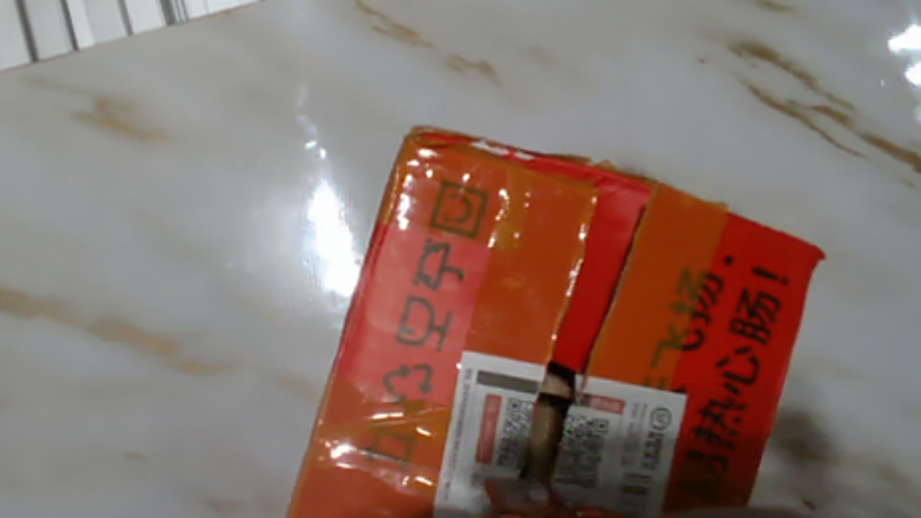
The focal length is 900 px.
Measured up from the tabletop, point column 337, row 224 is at 0.0 centimeters.
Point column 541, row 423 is 13.8 centimeters above the tabletop.
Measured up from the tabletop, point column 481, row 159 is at 14.1 centimeters.
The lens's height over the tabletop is 40.7 centimeters.
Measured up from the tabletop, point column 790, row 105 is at 0.0 centimeters.
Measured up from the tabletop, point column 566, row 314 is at 13.8 centimeters.
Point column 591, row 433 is 15.5 centimeters above the tabletop.
